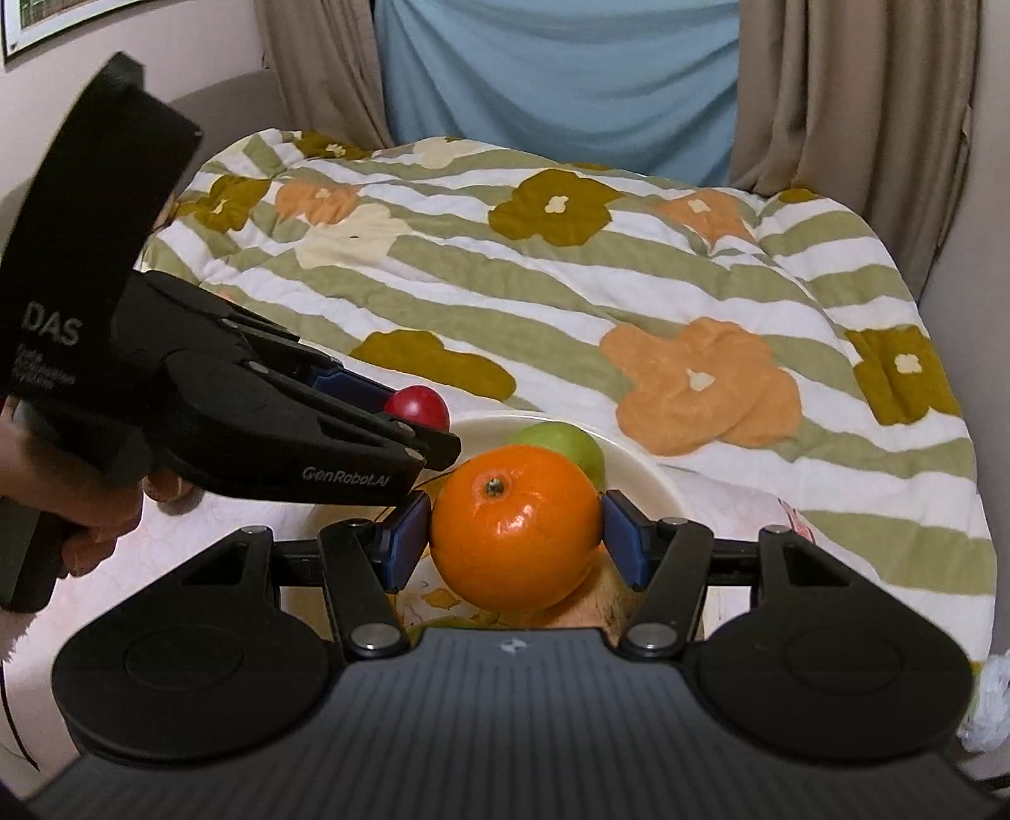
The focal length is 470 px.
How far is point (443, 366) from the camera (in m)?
0.621
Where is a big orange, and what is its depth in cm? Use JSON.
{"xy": [517, 519], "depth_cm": 11.7}
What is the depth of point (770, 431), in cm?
50.6
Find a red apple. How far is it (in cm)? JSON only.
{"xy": [418, 402], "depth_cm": 21.2}
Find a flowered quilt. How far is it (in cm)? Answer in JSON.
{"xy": [748, 337], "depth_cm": 60.7}
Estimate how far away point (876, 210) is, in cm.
87.1
